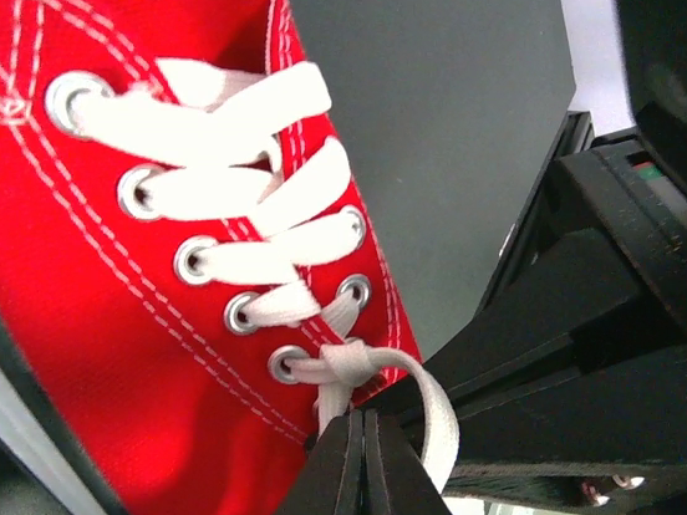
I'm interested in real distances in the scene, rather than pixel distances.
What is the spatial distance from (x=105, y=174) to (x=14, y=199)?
14 millimetres

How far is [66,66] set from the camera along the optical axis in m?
0.075

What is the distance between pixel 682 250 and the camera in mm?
92

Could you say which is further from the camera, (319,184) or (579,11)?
(579,11)

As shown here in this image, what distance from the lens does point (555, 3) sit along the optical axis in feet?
1.652

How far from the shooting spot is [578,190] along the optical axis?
0.107 m

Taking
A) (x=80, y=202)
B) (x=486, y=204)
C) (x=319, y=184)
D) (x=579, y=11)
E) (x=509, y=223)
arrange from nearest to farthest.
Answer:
(x=80, y=202)
(x=319, y=184)
(x=486, y=204)
(x=509, y=223)
(x=579, y=11)

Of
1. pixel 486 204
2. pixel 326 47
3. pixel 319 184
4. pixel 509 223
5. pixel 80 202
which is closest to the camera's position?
pixel 80 202

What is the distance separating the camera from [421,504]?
0.058 metres

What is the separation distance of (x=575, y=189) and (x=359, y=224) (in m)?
0.049

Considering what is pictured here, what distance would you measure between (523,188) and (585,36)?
28.6 centimetres

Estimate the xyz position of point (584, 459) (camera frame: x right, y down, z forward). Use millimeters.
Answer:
(41, 34, 80)

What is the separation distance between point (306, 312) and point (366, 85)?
0.136m

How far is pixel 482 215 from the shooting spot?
30.7cm

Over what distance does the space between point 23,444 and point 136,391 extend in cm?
2.0

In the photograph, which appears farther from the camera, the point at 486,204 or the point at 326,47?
the point at 486,204

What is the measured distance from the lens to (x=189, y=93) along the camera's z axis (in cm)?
9.0

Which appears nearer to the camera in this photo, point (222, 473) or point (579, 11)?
point (222, 473)

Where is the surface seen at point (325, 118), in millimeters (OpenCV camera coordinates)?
(-4, -30, 107)

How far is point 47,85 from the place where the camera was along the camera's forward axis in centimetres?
7.5

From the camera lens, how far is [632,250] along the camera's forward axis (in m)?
0.094

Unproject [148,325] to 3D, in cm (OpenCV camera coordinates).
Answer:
(-3.6, 1.3, 9.1)

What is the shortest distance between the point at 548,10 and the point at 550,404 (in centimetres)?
49.6
